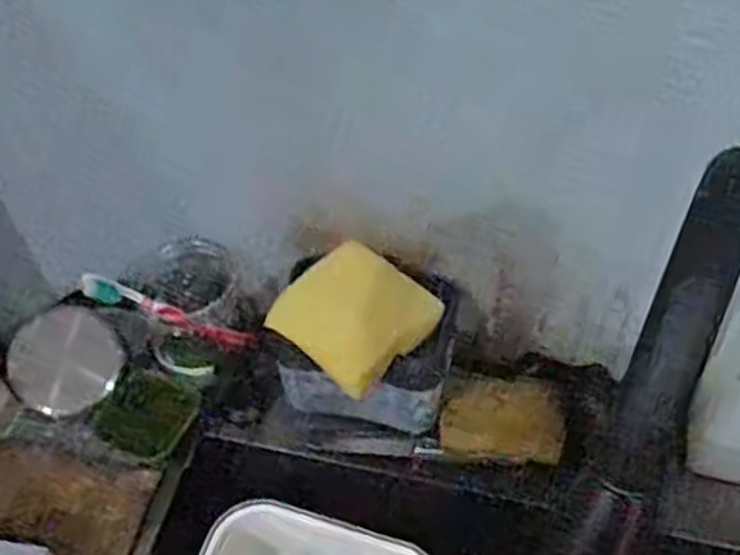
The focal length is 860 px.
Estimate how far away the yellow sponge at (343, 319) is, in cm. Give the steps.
Edge pixels: (306, 269), (411, 352)
True size ≈ 10.1 cm
Size in pixels = √((411 - 306)² + (352 - 269)²) = 134 px
Depth = focal length · true size / size in pixels = 860 · 10.1 / 134 = 64.8 cm
